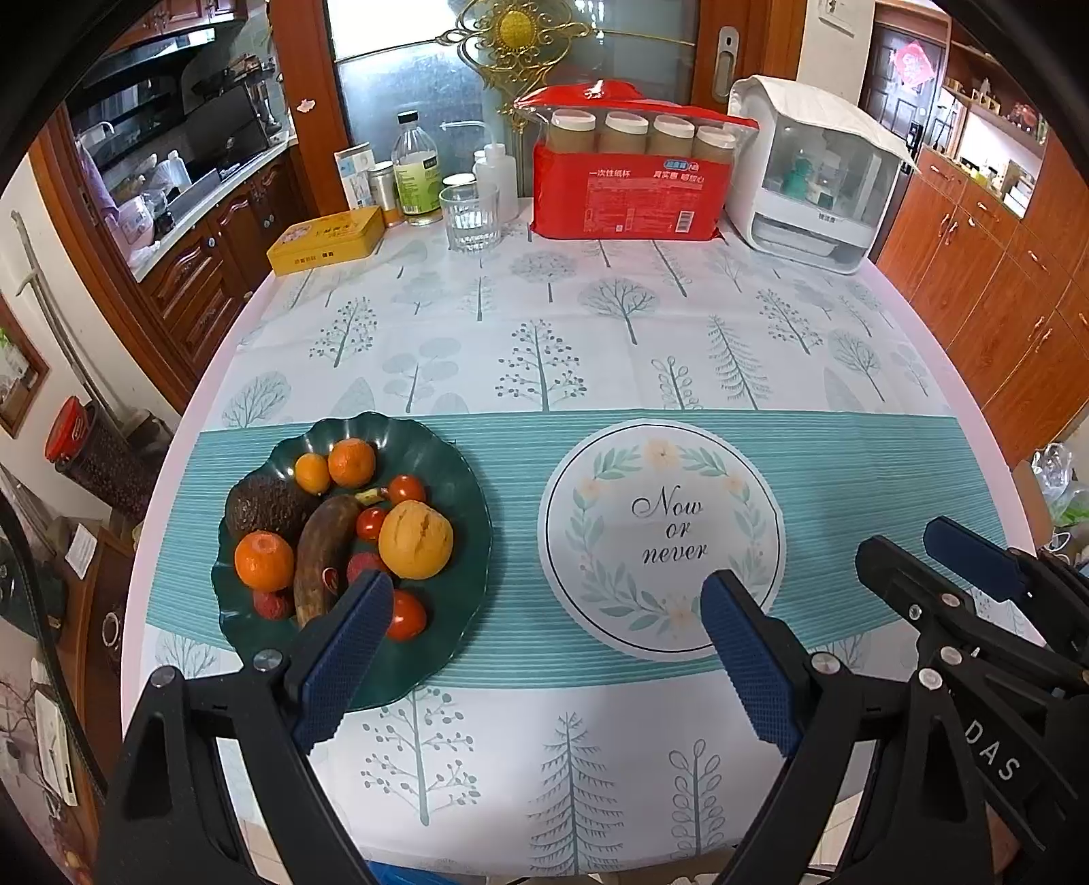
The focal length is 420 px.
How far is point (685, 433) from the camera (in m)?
0.359
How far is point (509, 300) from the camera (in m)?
0.461
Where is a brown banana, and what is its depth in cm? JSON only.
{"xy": [325, 553], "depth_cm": 26.2}
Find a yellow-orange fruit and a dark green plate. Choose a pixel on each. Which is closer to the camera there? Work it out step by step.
Yellow-orange fruit: pixel (416, 540), depth ≈ 25.1 cm
Dark green plate: pixel (458, 470), depth ≈ 31.4 cm
Comparison: 25.1 < 31.4
Closer: yellow-orange fruit
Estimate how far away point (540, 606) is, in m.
0.281
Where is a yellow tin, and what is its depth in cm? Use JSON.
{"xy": [327, 240], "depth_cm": 50.6}
